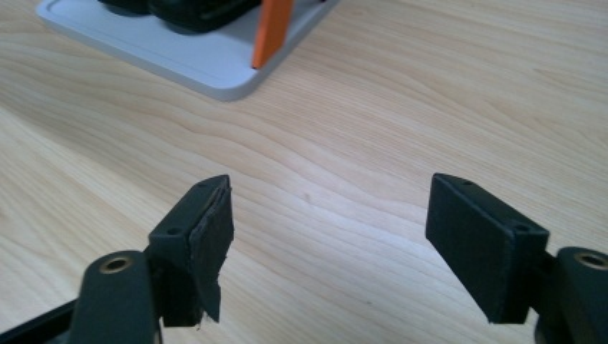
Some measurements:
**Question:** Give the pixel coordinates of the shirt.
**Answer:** Not found

**Question:** Which object lies further away from the lens, the surface at column 124, row 119 or the surface at column 456, row 191?
**Answer:** The surface at column 124, row 119

